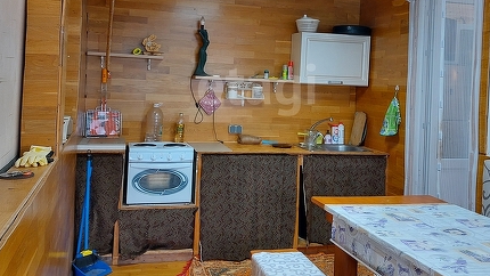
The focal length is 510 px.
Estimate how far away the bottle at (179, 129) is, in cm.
461.7
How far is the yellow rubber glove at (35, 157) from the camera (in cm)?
212.1
